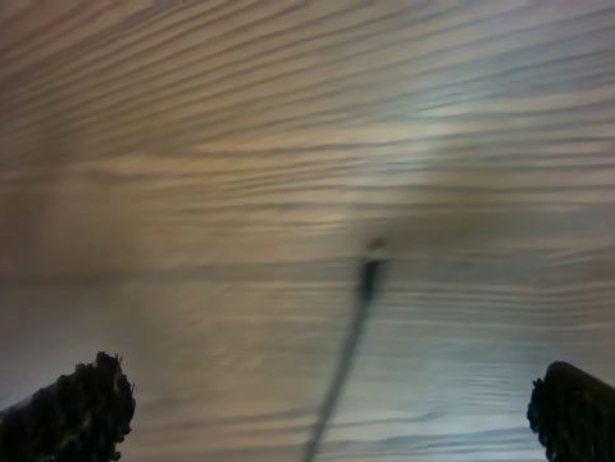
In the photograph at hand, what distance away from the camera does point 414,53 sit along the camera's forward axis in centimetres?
20.0

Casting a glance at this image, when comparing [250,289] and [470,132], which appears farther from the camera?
[250,289]

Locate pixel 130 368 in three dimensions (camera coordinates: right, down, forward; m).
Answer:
(-0.123, 0.096, 0.300)

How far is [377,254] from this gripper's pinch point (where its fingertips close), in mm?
134

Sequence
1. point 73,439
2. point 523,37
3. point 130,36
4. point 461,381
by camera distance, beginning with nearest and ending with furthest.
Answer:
point 73,439 → point 523,37 → point 461,381 → point 130,36

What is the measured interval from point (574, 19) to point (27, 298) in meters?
0.385

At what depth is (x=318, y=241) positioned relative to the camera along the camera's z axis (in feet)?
0.769

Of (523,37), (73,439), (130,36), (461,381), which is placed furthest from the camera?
(130,36)

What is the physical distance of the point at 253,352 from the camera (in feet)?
0.860

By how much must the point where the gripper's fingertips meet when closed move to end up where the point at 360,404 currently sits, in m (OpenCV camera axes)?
(0.024, 0.067, 0.147)

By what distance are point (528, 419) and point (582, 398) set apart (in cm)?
16.0

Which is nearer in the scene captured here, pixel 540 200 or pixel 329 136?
pixel 540 200

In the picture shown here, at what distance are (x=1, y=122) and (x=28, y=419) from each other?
30.4 cm

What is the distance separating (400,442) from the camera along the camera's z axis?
0.778 feet

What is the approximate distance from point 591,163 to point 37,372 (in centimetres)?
39.4

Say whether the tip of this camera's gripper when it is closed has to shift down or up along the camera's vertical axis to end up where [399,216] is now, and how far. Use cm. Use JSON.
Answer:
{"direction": "up", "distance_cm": 4.2}

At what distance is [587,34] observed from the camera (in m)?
0.172

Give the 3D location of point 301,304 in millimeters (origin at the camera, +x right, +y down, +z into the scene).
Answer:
(-3, 43, 245)

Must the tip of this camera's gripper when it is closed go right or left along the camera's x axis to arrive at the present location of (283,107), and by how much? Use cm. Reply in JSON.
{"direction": "left", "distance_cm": 2.0}

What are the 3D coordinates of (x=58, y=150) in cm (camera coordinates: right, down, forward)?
(-16.4, -5.3, 28.9)

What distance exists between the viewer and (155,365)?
291 mm

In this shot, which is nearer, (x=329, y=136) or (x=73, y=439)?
(x=73, y=439)

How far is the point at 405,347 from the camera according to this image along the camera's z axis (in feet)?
0.743

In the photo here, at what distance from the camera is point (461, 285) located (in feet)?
0.689

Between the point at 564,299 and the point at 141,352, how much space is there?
264 millimetres

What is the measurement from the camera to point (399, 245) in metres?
0.219

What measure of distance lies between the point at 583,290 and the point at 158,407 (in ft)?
0.906
